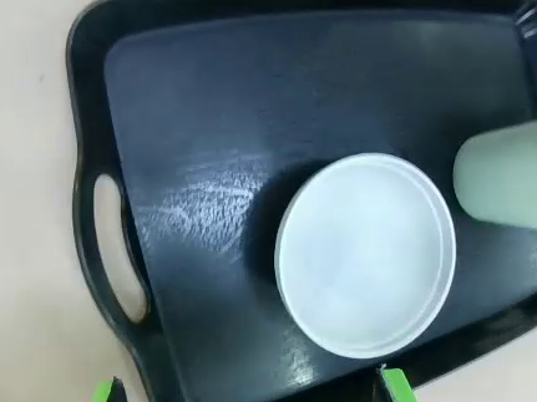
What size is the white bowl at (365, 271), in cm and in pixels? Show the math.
True size ≈ 11.5 cm
Edge pixels: (365, 153), (365, 359)
Size in the image = 359 − 153 = 206 px
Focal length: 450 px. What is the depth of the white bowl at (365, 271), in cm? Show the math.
Depth = focal length × true size / size in the image = 450 × 11.5 / 206 = 25.1 cm
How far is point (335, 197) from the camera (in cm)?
24.5
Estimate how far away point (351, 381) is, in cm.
31.2
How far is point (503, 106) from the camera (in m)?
0.337
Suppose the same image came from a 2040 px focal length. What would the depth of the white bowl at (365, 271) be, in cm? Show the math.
Depth = focal length × true size / size in the image = 2040 × 11.5 / 206 = 113.9 cm
